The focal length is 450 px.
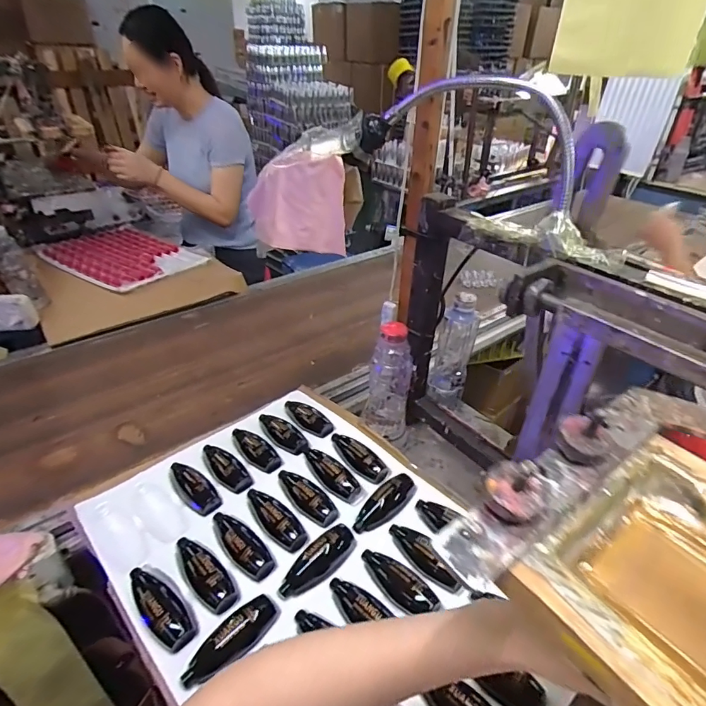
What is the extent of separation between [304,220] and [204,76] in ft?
4.420

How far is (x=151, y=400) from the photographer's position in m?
0.909

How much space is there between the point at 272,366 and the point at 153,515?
0.457m

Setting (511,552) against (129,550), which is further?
(129,550)

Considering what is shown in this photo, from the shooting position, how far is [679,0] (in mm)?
330

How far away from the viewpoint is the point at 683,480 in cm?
28.0

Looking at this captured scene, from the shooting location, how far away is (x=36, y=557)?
62.2 centimetres

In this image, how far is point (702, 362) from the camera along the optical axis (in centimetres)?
33.8

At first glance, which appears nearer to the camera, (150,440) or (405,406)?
(405,406)

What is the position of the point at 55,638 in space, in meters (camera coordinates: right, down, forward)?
(-0.438, 0.420, 0.666)

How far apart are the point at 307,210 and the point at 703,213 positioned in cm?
152.3

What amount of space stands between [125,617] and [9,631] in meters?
0.282

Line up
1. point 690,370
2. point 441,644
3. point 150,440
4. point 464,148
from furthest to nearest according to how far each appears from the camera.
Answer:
point 464,148
point 150,440
point 690,370
point 441,644

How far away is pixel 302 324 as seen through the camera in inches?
46.25

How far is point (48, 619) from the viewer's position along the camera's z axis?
65.0 cm

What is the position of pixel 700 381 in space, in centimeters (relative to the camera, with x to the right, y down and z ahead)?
(26.1, 2.2, 33.9)

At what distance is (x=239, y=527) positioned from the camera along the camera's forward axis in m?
0.631

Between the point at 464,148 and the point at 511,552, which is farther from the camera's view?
the point at 464,148

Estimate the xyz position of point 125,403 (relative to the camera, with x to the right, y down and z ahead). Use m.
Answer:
(-0.458, 0.103, 0.912)

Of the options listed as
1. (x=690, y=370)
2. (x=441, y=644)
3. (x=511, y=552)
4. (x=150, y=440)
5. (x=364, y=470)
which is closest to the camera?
(x=511, y=552)

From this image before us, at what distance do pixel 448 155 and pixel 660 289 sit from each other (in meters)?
1.778

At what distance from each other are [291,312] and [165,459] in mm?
603

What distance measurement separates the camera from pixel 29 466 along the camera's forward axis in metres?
0.774
